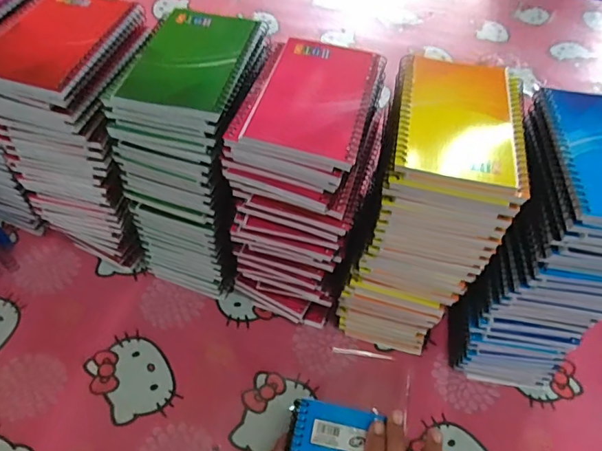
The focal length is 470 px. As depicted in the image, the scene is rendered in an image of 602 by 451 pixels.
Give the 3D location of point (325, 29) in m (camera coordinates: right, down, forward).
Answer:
(0.044, -0.359, 0.866)

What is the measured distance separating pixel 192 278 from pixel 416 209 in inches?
11.01

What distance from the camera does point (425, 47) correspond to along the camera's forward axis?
85.2 cm

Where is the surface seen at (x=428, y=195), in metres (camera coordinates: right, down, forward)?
(0.088, -0.021, 0.328)

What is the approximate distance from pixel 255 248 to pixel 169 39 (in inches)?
7.68

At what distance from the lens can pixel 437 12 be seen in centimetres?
92.3

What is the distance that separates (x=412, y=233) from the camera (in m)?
0.361

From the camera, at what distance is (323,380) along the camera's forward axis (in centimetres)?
47.8

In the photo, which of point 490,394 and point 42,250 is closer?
point 490,394

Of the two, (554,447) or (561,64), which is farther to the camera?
(561,64)

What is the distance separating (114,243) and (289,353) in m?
0.223

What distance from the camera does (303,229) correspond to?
0.384m

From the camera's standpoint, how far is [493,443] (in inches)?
17.79

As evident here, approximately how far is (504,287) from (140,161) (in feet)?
1.047

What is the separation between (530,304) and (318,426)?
0.203m

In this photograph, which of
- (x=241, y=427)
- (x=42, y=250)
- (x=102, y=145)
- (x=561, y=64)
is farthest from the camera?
(x=561, y=64)

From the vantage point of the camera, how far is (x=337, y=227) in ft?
1.201

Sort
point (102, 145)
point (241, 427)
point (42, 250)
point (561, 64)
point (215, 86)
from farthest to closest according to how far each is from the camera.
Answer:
point (561, 64) → point (42, 250) → point (241, 427) → point (102, 145) → point (215, 86)

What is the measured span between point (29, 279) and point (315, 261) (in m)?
0.325

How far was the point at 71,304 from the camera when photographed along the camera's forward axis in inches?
20.01

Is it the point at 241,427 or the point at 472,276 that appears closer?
the point at 472,276

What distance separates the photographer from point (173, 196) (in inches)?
16.27

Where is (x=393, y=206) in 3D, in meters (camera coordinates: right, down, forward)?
(0.067, -0.014, 0.342)
